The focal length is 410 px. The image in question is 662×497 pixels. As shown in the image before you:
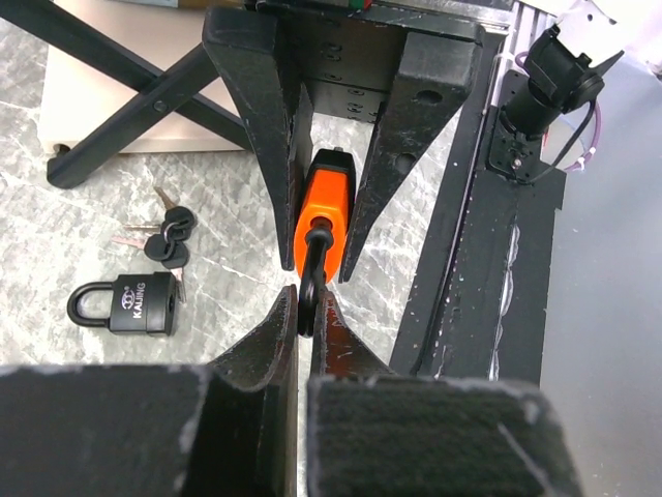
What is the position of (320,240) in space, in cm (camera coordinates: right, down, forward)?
(-0.3, -0.4, 14.8)

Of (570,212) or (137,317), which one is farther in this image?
(570,212)

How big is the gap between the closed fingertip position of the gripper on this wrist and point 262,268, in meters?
0.272

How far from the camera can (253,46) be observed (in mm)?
106

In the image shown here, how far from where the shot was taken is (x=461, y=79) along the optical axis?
4.06 inches

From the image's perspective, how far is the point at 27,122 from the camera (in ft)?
1.407

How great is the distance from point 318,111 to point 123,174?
1.041ft

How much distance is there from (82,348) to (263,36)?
0.347 meters

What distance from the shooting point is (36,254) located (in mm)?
376

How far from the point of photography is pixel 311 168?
170 mm

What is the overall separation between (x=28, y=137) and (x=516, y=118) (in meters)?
0.585

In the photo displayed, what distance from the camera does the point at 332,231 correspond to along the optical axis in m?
0.155

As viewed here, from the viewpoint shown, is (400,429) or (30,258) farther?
(30,258)

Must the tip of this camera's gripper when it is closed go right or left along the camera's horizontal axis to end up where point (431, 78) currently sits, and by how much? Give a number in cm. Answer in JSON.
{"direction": "right", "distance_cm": 3.2}

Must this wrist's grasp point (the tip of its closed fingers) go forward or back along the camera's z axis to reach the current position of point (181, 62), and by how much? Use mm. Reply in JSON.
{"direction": "forward", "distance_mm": 158}

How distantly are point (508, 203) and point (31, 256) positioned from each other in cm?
52.6

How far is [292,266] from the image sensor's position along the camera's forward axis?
0.642 feet

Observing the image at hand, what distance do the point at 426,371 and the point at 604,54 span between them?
0.377m

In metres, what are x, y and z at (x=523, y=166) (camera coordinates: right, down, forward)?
(0.256, -0.112, 0.529)

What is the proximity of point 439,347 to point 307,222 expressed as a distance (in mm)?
309

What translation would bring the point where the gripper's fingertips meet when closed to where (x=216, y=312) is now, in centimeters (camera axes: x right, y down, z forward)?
(-10.2, 4.1, 23.9)

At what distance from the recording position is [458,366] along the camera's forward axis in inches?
16.20

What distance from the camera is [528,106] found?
0.521m

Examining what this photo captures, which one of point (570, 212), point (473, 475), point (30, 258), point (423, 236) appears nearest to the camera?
point (473, 475)

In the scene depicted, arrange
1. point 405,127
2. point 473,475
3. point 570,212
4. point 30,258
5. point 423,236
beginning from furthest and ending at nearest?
point 570,212
point 423,236
point 30,258
point 405,127
point 473,475

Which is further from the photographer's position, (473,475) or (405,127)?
(405,127)

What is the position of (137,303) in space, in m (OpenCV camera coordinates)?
(-0.168, 0.046, 0.350)
